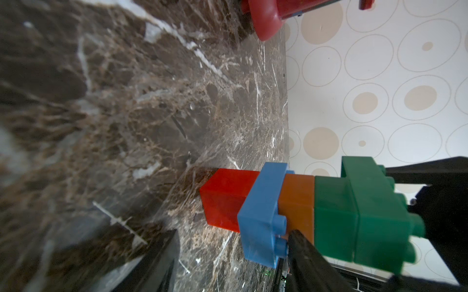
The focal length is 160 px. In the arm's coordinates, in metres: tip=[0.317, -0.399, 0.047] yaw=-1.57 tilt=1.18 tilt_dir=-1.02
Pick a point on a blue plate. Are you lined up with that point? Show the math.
Blue plate: pixel (260, 214)
Going straight down, the gripper lands at: (231, 238)
Gap right in the image ≈ 0.000 m
Gap up in the image ≈ 0.015 m
Image right, in the arm's axes = (cos(yaw), sin(yaw)) = (cos(-1.57), sin(-1.57)) = (0.001, -1.000)
Image up, in the arm's axes = (-sin(yaw), cos(yaw)) = (1.000, 0.001)
Move = gap right · image right + gap up · image up = 0.000 · (0.001, -1.000) + 0.015 · (1.000, 0.001) = (0.015, 0.000) m
Goal = tip + move = (0.317, -0.399) + (0.015, 0.000) = (0.332, -0.399) m
Distance to move = √(0.015² + 0.000²) = 0.015 m
Lined up (within 0.02 m)? 0.015 < 0.02, so yes
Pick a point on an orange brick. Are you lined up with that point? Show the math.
Orange brick: pixel (298, 200)
Going straight down, the gripper lands at: (231, 238)
Gap right in the image ≈ 0.016 m
Gap up in the image ≈ 0.021 m
Image right, in the arm's axes = (cos(yaw), sin(yaw)) = (cos(-1.57), sin(-1.57)) = (0.001, -1.000)
Image up, in the arm's axes = (-sin(yaw), cos(yaw)) = (1.000, 0.001)
Move = gap right · image right + gap up · image up = 0.016 · (0.001, -1.000) + 0.021 · (1.000, 0.001) = (0.021, -0.016) m
Goal = tip + move = (0.317, -0.399) + (0.021, -0.016) = (0.338, -0.415) m
Distance to move = √(0.021² + (-0.016)²) = 0.026 m
Lined up (within 0.02 m)? 0.026 ≥ 0.02, so no
